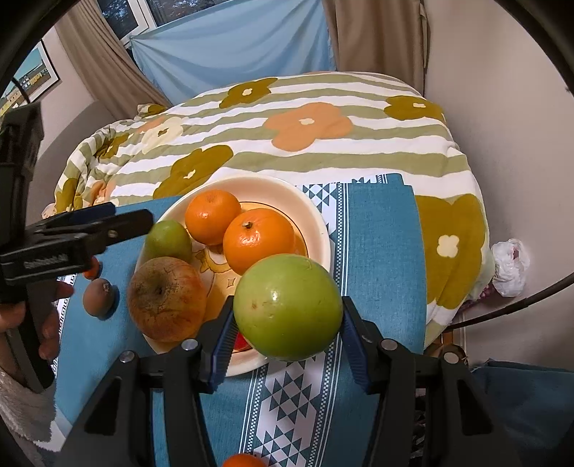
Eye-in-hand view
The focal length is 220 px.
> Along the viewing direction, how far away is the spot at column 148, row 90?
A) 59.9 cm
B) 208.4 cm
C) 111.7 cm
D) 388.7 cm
C) 111.7 cm
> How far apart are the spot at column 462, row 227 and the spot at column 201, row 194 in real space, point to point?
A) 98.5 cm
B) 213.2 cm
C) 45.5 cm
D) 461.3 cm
C) 45.5 cm
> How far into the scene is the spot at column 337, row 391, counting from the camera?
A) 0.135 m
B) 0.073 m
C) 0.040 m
A) 0.135 m
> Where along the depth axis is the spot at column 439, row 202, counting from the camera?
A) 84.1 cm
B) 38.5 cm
B) 38.5 cm
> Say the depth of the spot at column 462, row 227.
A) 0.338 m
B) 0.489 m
A) 0.338 m
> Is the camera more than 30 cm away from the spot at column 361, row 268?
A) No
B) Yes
A) No
